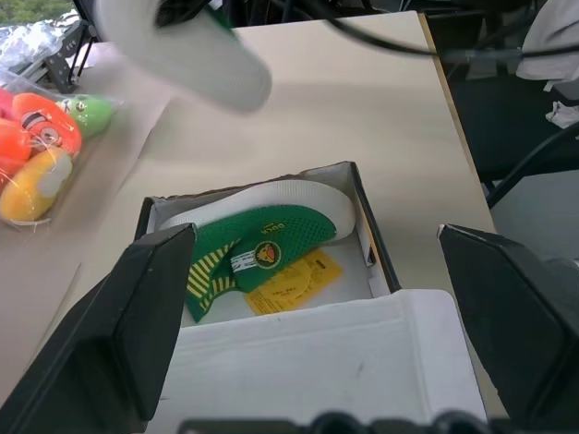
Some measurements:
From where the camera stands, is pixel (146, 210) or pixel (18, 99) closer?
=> Pixel (146, 210)
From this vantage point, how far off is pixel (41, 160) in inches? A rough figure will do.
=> About 15 in
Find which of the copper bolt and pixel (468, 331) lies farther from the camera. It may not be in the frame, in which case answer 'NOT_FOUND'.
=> NOT_FOUND
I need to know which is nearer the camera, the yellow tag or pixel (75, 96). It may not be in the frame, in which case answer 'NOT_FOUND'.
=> The yellow tag
